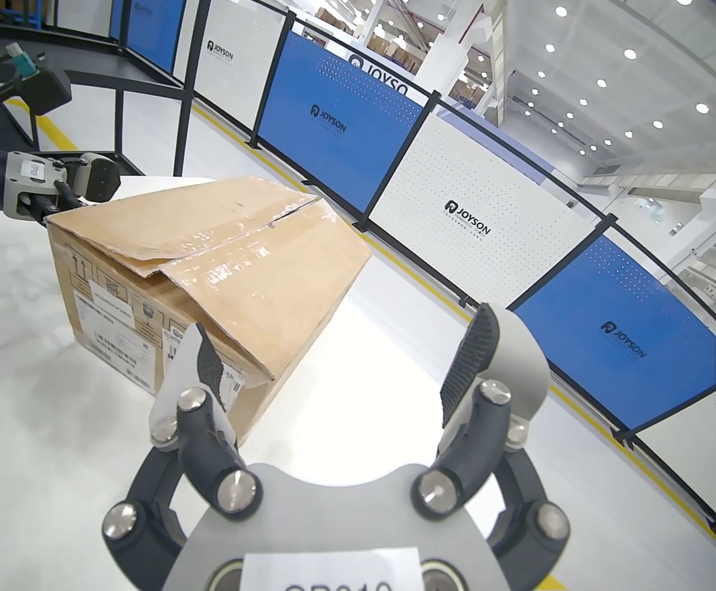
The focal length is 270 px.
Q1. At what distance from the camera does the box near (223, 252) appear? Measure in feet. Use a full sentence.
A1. The camera's distance to the box near (223, 252) comes out to 0.9ft.

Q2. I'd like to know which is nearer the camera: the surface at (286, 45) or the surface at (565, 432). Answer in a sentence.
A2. Between the surface at (286, 45) and the surface at (565, 432), the lens is nearest to the surface at (565, 432).

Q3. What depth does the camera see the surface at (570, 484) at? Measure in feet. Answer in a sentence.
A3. From where the picture was taken, the surface at (570, 484) is about 4.7ft away.

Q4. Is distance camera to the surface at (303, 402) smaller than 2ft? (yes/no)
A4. yes

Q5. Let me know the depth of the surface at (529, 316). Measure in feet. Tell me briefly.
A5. From the lens, the surface at (529, 316) is about 7.3ft away.

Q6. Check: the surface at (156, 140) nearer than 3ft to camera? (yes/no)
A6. no

